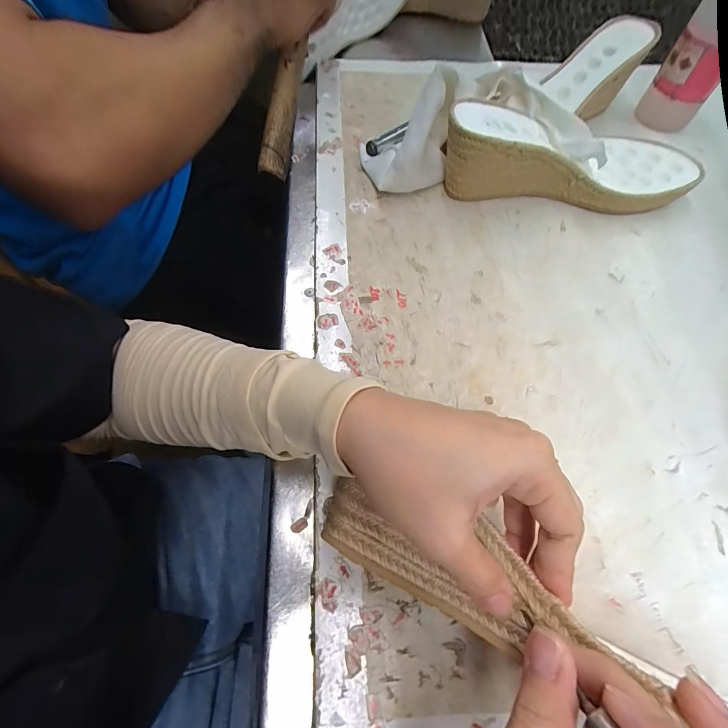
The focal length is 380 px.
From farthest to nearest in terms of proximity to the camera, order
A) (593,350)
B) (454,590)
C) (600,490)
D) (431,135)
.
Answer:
(431,135), (593,350), (600,490), (454,590)

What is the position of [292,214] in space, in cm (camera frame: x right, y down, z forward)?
(-6.9, -14.4, 37.0)

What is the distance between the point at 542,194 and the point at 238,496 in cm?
42.8

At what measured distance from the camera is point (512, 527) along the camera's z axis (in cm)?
20.3

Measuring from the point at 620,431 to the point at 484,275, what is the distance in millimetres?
155

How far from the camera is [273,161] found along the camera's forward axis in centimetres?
37.9

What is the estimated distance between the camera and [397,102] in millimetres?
430

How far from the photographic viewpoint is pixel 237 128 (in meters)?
0.61

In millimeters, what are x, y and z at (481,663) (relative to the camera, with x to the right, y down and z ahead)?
(64, 164, 210)

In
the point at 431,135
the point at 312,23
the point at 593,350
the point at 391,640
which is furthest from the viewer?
the point at 312,23

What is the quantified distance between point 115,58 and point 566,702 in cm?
37.6

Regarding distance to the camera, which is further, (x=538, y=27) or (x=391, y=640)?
(x=538, y=27)

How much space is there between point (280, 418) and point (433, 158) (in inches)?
11.46

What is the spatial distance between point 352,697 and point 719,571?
0.757ft

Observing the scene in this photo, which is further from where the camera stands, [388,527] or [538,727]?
[388,527]

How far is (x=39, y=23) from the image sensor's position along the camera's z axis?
207mm

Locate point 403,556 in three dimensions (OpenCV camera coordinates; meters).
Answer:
(0.020, 0.098, 0.196)

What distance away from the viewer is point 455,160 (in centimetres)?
33.1

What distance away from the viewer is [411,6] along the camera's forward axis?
53.3cm

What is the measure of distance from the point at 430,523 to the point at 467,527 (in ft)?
0.06

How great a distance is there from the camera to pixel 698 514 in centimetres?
24.7

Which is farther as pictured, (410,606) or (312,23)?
(312,23)

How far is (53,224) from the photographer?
0.44m
